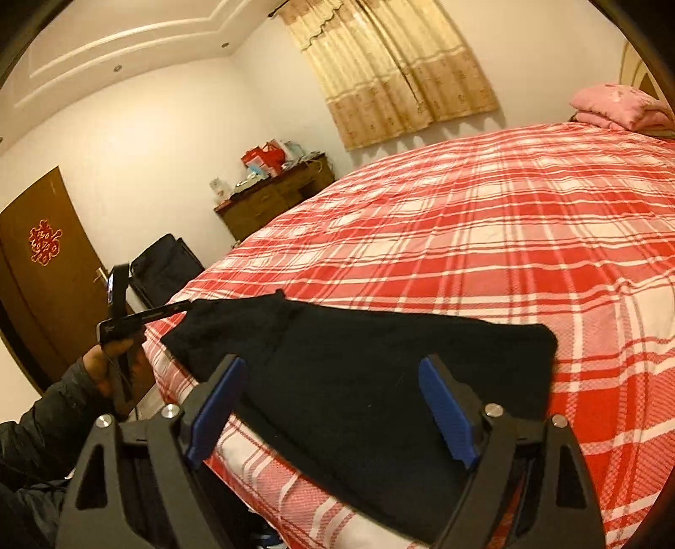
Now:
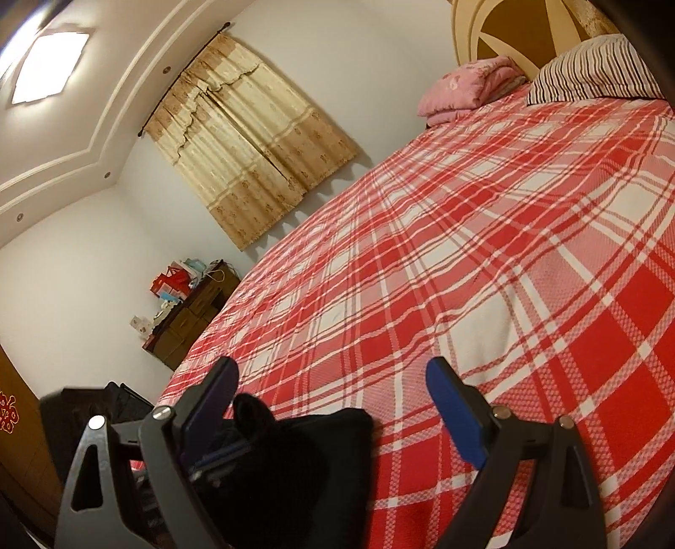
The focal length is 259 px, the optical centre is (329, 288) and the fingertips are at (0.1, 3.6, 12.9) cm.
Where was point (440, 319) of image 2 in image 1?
[623, 282]
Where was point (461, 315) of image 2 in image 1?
[641, 288]
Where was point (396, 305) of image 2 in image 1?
[567, 252]
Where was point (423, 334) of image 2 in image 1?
[603, 288]
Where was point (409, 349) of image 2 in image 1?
[588, 296]
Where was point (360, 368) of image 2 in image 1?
[532, 293]
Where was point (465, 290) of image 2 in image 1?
[636, 272]
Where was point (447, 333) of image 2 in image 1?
[632, 297]
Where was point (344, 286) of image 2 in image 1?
[499, 212]
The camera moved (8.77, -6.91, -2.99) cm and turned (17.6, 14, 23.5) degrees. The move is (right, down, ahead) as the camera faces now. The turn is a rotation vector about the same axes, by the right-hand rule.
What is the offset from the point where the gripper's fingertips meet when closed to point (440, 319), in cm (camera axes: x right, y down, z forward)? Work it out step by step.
In image 1: (623, 282)
Lens distortion: too large to triangulate
Estimated depth: about 17.6 cm
Right of the camera: about 8.1 cm
Down from the camera: about 2.2 cm
From the fingertips = (right, down, depth) - fingertips = (8.1, 2.2, 17.6) - (0.1, 3.6, 12.9) = (8.0, -1.4, 4.7) cm
Between the fingers? no
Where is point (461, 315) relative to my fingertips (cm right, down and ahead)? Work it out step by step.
In image 1: (641, 288)
Lens distortion: too large to triangulate
Estimated depth: about 16.0 cm
Right of the camera: about 9.0 cm
Down from the camera: about 1.8 cm
From the fingertips = (right, down, depth) - fingertips = (9.0, 1.8, 16.0) - (0.1, 3.6, 12.9) = (8.9, -1.8, 3.1) cm
Between the fingers? no
